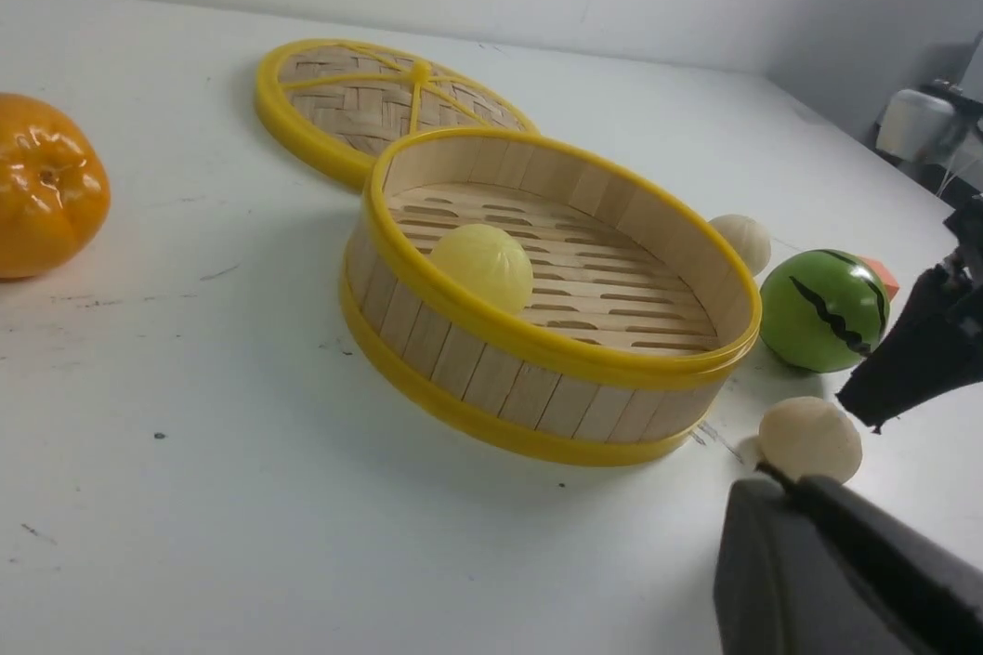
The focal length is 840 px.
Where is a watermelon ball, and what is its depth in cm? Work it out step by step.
Location: (825, 303)
Edges: (823, 372), (826, 249)
Apparent size = √((826 - 823)² + (372 - 249)²) = 123 px
Real size ≈ 7.4 cm
Depth = focal length × real size / apparent size = 840 × 7.4 / 123 = 50.5 cm
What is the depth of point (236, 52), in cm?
65.5
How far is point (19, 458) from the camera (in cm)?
30.8
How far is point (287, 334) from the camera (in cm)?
40.9
